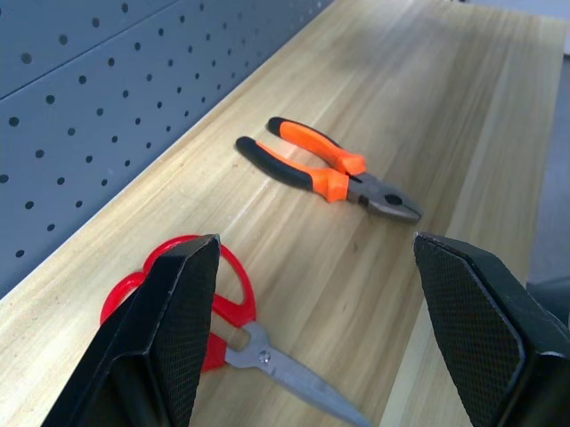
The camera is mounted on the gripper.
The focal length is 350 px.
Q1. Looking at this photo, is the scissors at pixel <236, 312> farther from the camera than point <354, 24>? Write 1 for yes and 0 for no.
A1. 0

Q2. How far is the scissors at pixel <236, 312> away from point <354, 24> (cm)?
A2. 39.6 cm

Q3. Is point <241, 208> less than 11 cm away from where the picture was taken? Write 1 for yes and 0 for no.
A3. 0

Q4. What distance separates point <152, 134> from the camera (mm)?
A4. 296 mm

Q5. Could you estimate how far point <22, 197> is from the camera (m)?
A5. 0.221 m

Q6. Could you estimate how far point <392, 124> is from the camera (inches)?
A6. 12.4 in

